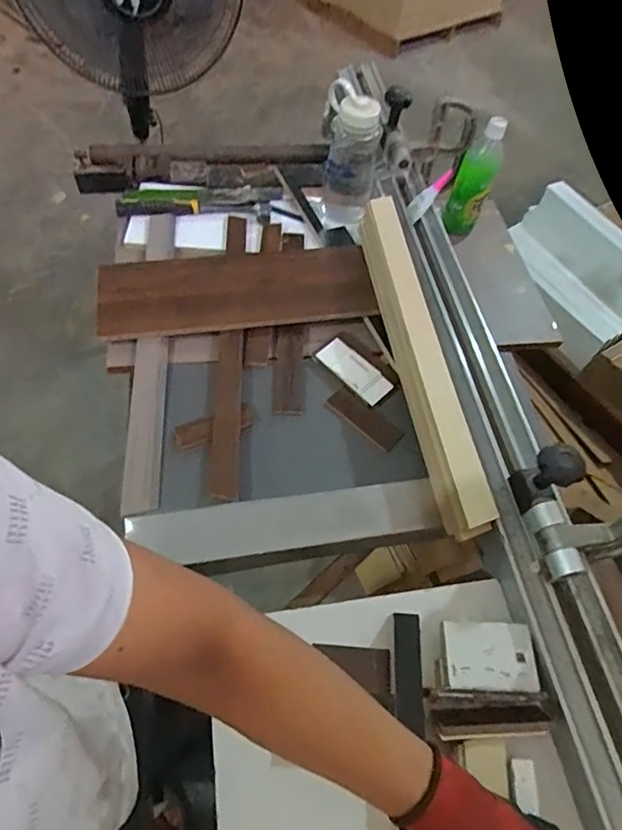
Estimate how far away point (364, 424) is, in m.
0.74
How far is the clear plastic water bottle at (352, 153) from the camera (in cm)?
86.8
